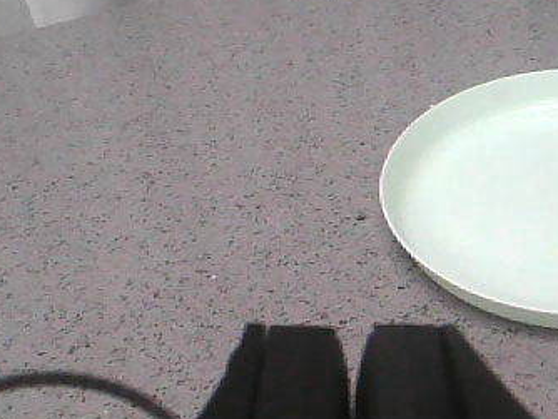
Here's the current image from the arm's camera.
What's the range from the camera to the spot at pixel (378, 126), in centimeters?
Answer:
About 48.0 cm.
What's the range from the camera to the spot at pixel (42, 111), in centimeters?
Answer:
About 57.3 cm.
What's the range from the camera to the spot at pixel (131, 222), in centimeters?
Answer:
About 45.2 cm.
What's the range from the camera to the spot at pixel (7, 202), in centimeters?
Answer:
About 49.2 cm.
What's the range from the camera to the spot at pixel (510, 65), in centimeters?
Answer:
About 50.6 cm.
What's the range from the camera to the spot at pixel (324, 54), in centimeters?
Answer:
About 56.3 cm.
